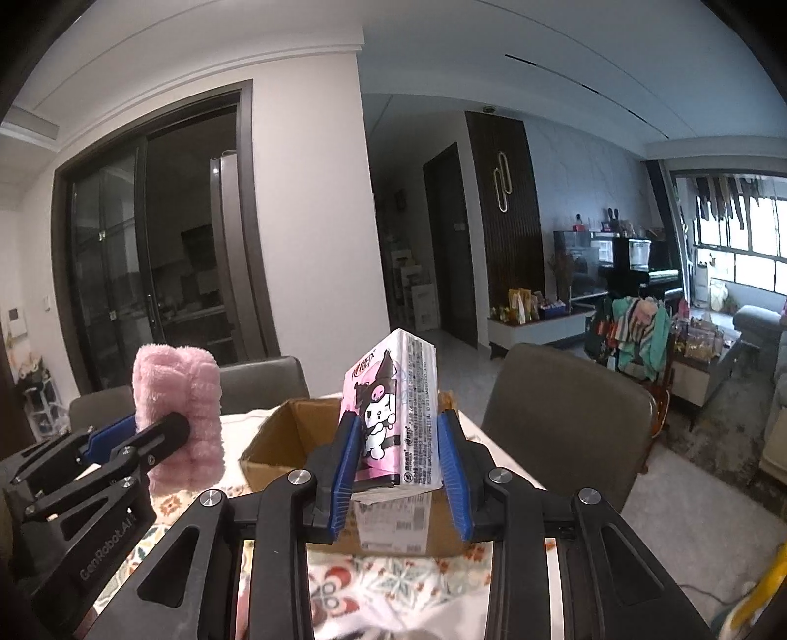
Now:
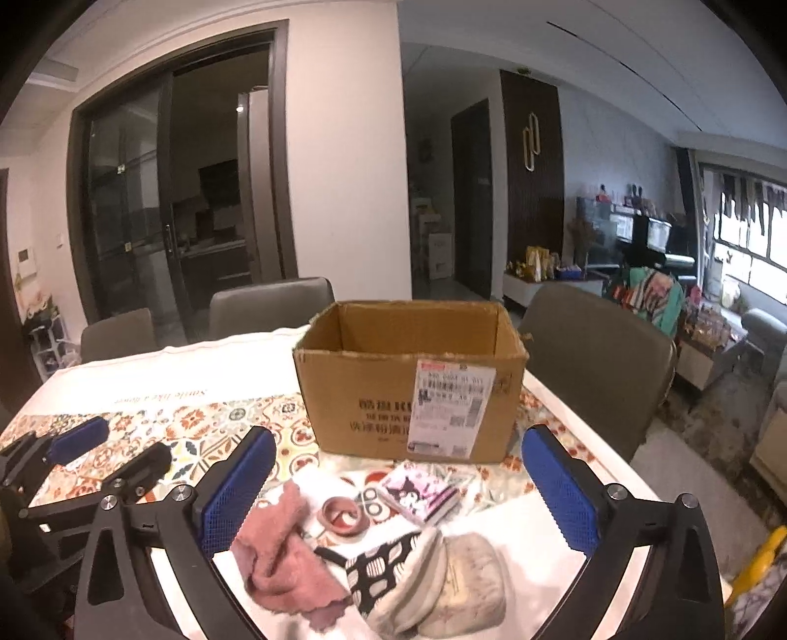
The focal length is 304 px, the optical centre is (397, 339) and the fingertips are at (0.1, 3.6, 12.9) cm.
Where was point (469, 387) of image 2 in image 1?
[408, 498]
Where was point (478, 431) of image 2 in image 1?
[428, 533]
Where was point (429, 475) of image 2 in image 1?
[385, 571]
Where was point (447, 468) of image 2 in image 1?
[405, 563]
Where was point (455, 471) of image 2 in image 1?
[413, 565]
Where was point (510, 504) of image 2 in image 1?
[467, 597]
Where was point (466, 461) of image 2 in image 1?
[423, 555]
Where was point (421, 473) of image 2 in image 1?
[378, 570]
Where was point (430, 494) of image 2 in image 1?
[384, 591]
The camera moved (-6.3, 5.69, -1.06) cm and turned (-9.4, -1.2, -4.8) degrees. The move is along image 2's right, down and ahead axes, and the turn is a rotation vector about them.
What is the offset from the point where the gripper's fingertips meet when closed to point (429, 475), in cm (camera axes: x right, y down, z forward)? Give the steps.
In image 1: (385, 571)
Lens distortion: too large to triangulate
Depth ≈ 29.3 cm
Right of the camera ≈ 3.3 cm
Down from the camera ≈ 14.1 cm
From the fingertips = (right, down, depth) - fingertips = (3.3, 14.1, 29.3) - (0.1, 3.6, 12.9) = (3.2, 10.5, 16.4) cm
Between the fingers? no
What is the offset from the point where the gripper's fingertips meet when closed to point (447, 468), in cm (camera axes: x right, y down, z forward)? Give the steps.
In image 1: (405, 563)
Lens distortion: too large to triangulate
Depth ≈ 33.1 cm
Right of the camera ≈ 5.8 cm
Down from the camera ≈ 15.2 cm
From the fingertips = (right, down, depth) - fingertips = (5.8, 15.2, 33.1) - (0.1, 3.6, 12.9) = (5.7, 11.6, 20.2) cm
Between the fingers? no
